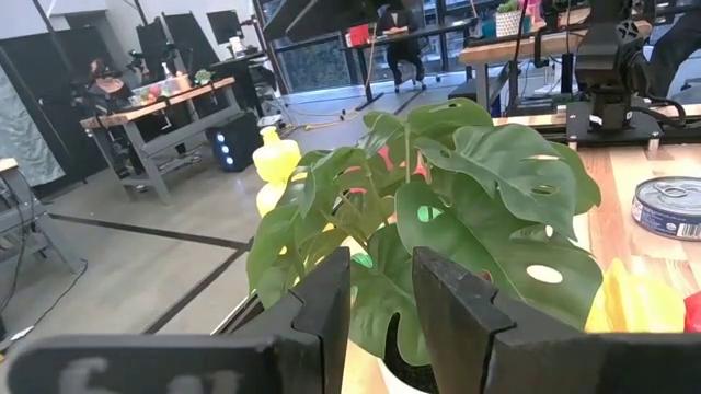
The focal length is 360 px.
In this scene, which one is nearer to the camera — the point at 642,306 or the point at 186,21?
the point at 642,306

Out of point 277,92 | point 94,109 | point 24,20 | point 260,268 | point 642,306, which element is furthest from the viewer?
point 277,92

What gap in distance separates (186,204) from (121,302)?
1287 millimetres

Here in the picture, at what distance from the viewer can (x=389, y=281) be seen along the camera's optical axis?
0.582 ft

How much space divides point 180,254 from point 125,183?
1522mm

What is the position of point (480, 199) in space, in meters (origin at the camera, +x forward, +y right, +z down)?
(0.157, 0.057, 0.000)

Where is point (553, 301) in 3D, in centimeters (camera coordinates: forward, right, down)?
(13.6, 7.7, 3.9)

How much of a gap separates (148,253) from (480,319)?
290.3 cm

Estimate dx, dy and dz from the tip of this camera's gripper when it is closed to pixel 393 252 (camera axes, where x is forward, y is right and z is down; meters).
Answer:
(0.071, 0.011, 0.007)

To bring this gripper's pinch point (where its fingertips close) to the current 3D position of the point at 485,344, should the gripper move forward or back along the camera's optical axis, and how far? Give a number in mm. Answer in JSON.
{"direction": "back", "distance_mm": 49}

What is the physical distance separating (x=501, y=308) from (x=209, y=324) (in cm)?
189.2

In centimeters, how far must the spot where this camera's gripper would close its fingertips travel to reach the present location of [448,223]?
4.9

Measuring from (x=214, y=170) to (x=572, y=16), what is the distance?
341.5 centimetres

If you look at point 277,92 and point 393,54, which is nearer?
point 393,54

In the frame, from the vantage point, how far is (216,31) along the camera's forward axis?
373.4 cm

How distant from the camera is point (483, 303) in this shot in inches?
2.71

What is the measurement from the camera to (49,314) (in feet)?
6.917

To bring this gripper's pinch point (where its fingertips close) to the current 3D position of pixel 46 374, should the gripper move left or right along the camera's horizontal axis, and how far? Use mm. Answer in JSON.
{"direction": "left", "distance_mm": 41}

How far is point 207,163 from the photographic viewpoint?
13.028ft

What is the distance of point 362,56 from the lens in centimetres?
454.7

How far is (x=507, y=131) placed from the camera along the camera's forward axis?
172 millimetres

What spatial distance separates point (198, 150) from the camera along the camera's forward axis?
390.1 cm

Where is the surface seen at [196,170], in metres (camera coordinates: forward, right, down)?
(3.986, -1.759, -0.343)

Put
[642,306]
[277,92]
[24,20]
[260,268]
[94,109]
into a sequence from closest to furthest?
[260,268] < [642,306] < [94,109] < [24,20] < [277,92]

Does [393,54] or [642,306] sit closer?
[642,306]

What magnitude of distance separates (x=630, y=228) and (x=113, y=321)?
2.301m

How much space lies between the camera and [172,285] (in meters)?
2.097
